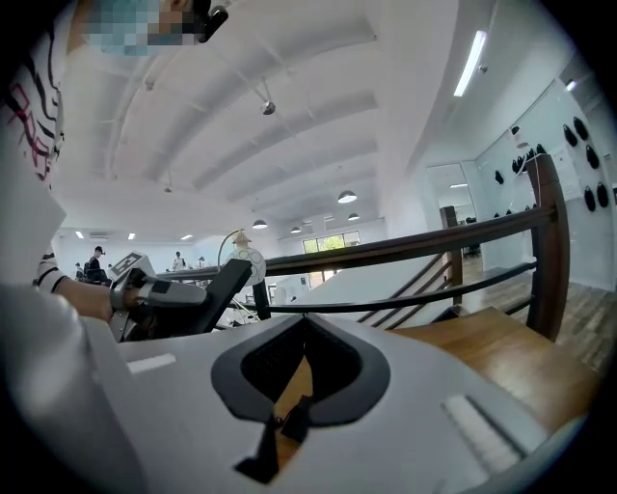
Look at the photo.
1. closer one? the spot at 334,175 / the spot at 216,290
The spot at 216,290
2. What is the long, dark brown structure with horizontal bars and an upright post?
A railing
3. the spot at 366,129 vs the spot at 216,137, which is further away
The spot at 366,129
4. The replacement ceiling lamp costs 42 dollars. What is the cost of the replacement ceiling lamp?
42 dollars
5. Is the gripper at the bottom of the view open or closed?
Partly open
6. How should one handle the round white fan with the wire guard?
Hold it by its base or stand and keep fingers away from the blades.
